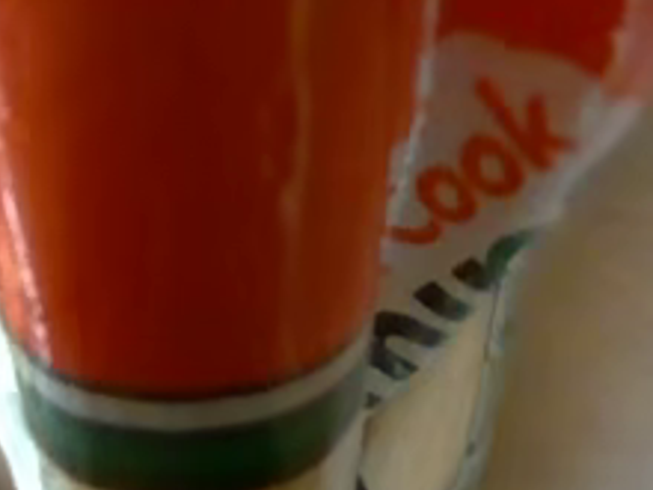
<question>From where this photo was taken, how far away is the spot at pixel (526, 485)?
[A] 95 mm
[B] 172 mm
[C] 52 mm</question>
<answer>B</answer>
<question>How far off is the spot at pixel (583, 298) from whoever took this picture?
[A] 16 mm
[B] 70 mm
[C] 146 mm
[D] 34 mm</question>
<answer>C</answer>
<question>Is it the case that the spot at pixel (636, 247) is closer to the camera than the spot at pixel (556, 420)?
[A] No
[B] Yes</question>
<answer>B</answer>
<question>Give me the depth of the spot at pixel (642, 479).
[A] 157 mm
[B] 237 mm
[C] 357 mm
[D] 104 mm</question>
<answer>A</answer>
